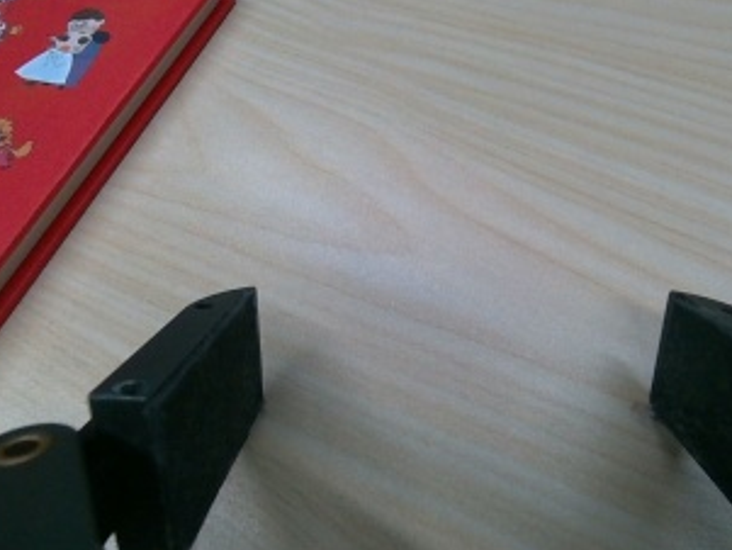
Behind pixel (533, 385), at a greater camera distance, sits pixel (421, 18), by 59 mm.
Pixel (47, 266) appears at a camera distance of 123 mm.
Of the red book near (1, 135) and pixel (215, 354), the more remote from the camera is the red book near (1, 135).
From the viewpoint of this photo, pixel (626, 193) is 124 mm away.
As far as I can tell, pixel (290, 422) is 102 mm from the camera.
